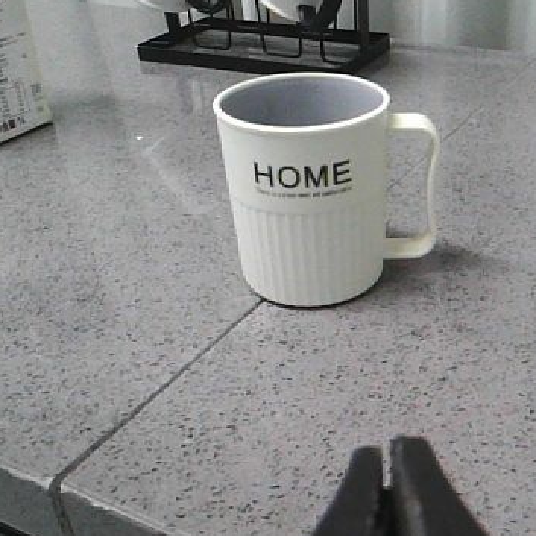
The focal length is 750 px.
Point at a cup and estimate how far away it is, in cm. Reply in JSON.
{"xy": [302, 135], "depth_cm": 32.3}
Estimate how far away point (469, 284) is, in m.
0.398
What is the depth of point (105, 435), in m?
0.305
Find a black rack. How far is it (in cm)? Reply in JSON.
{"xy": [225, 41], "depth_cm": 77.5}
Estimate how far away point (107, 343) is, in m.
0.356
